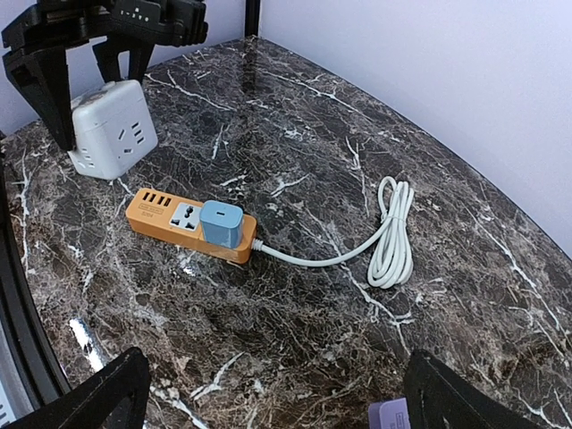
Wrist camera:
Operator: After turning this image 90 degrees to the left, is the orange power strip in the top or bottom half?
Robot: bottom
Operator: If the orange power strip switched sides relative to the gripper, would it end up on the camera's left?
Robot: no
